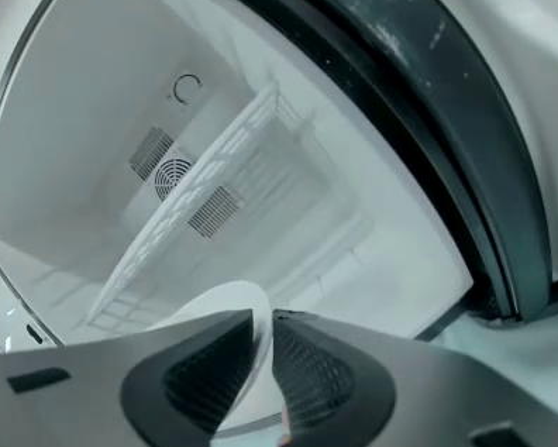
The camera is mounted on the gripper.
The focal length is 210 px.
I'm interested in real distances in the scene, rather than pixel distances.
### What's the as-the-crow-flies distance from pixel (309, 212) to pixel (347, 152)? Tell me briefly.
Close to 0.18 m.

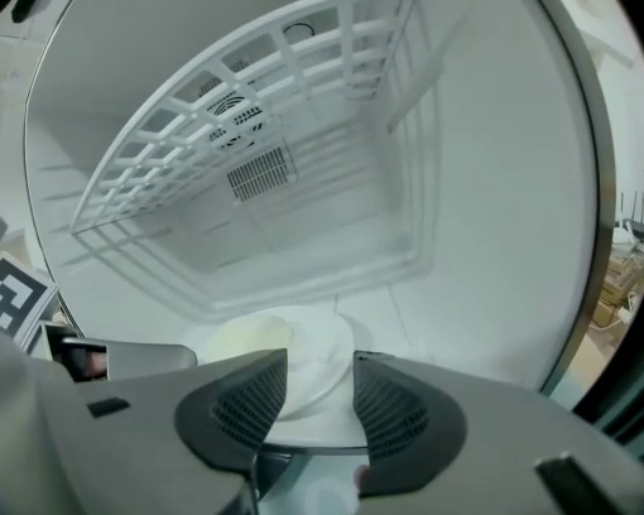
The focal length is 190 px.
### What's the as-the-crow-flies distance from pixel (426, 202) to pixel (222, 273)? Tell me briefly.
Close to 0.30 m.

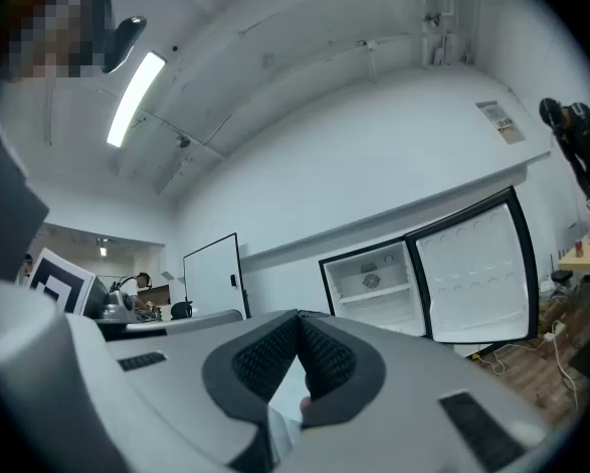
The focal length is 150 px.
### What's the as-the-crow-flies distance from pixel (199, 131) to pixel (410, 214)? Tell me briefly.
Close to 2.61 m.

